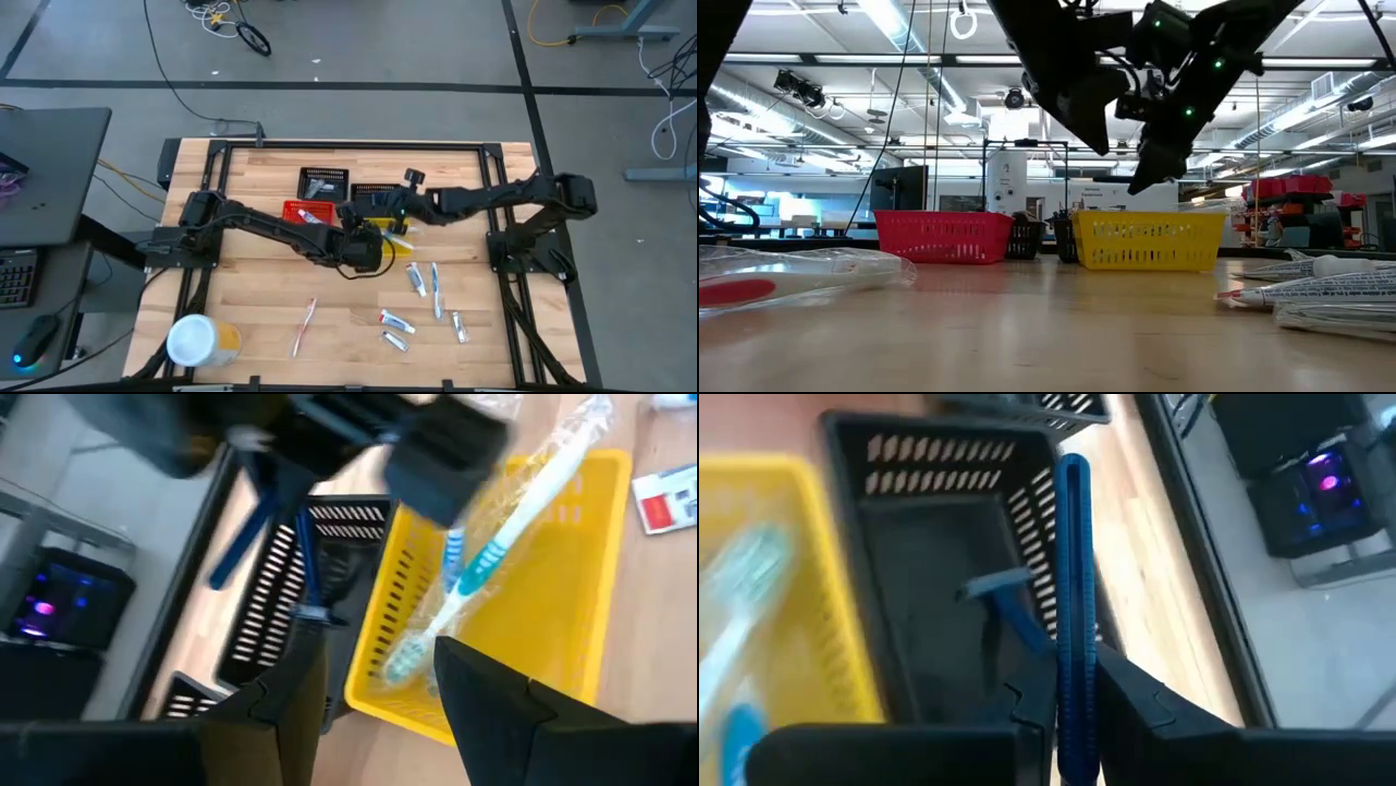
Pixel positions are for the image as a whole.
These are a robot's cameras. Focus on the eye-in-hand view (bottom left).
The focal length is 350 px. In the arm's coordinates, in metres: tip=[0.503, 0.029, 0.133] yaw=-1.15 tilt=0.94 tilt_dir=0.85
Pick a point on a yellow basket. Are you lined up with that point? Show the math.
Yellow basket: pixel (566, 601)
Spot straight below the gripper: (477, 712)
Error right in the image ~ 0.061 m
Error up in the image ~ 0.056 m
Image right, in the arm's axes = (cos(yaw), sin(yaw)) = (cos(-1.15), sin(-1.15)) = (0.408, -0.913)
Image up, in the arm's axes = (-sin(yaw), cos(yaw)) = (0.913, 0.408)
Move = error right * image right + error up * image up = 0.061 * (0.408, -0.913) + 0.056 * (0.913, 0.408) = (0.076, -0.033) m
Target = tip + move = (0.503, 0.029) + (0.076, -0.033) = (0.579, -0.004) m
Length of the move = sqrt(0.076**2 + (-0.033)**2) = 0.083 m
Lined up (within 0.02 m)? 0.083 >= 0.02, so no
